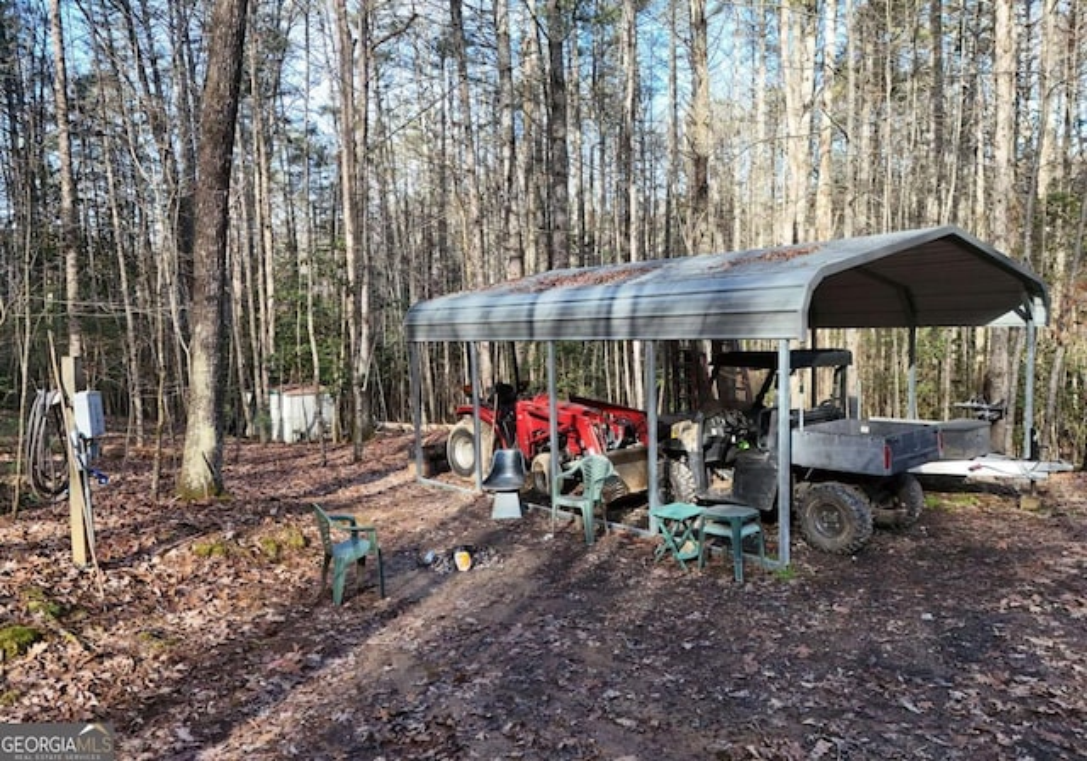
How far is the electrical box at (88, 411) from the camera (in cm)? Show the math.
Edges: (86, 390), (91, 439)
True span ~ 33.9 cm
Apparent span = sqrt((91 - 86)**2 + (439 - 390)**2) = 49 px
Focal length ~ 680 px
Depth = focal length * true span / apparent span = 680 * 33.9 / 49 = 470.4 cm
